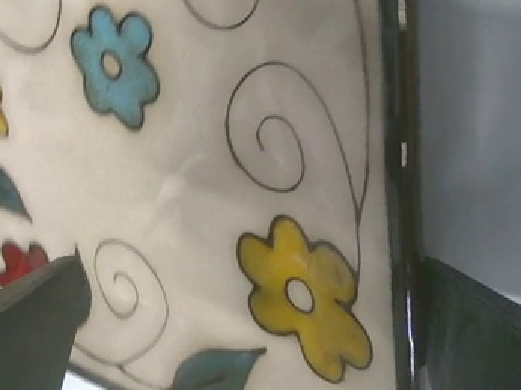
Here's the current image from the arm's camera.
In the left-right direction, the square flowered plate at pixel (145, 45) is displaced from the claw by 27mm to the left.
The gripper's remaining advance to be level with the square flowered plate is 57mm.
